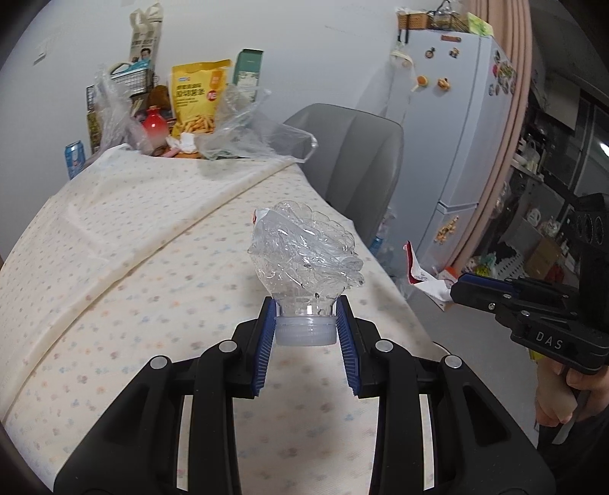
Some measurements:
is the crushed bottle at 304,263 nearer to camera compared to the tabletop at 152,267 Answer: Yes.
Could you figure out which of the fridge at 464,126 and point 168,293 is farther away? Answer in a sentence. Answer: Out of the fridge at 464,126 and point 168,293, the one further from the camera is the fridge at 464,126.
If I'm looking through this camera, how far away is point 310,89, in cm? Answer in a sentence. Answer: The z-distance from the camera to point 310,89 is 89.9 centimeters.
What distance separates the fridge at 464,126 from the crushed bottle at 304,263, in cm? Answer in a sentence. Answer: The straight-line distance between the fridge at 464,126 and the crushed bottle at 304,263 is 103.2 centimeters.
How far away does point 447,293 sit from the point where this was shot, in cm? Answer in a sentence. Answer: Point 447,293 appears at a camera distance of 17.8 centimeters.
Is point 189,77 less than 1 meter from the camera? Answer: Yes.
